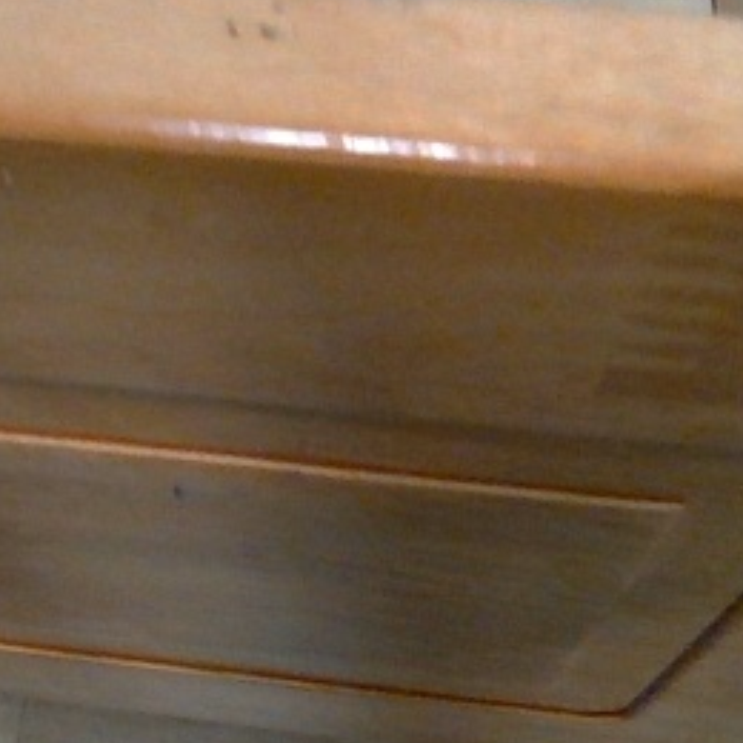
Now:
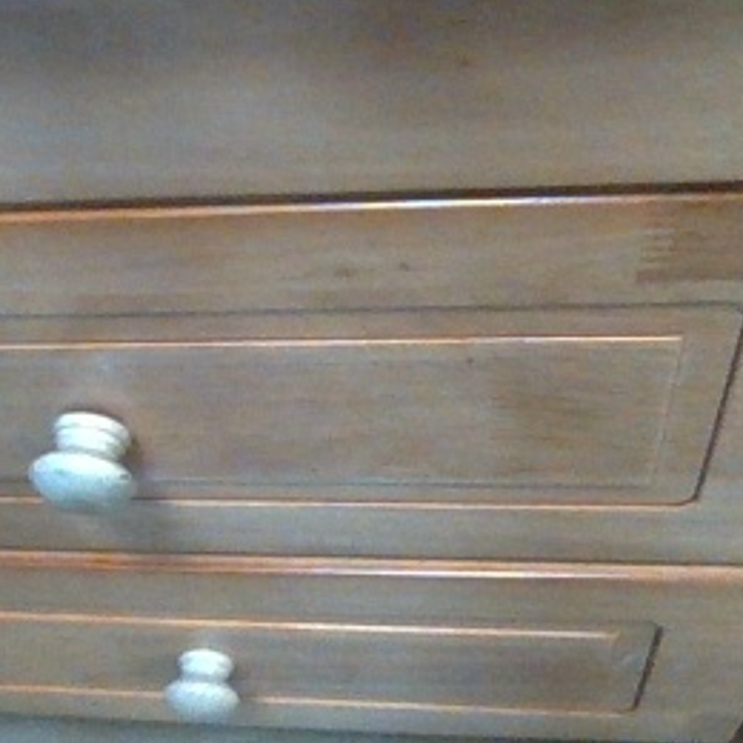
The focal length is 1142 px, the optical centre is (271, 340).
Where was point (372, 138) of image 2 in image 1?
out of view
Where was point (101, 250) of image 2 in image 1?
out of view
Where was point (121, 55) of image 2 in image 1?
out of view
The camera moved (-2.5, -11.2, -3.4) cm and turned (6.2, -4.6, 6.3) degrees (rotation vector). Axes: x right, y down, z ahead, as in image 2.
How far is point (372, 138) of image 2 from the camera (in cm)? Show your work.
Same point in image 1: out of view, so can't triangulate
Depth ≈ 18.8 cm
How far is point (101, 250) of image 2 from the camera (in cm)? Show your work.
Same point in image 1: out of view, so can't triangulate
Depth ≈ 22.0 cm
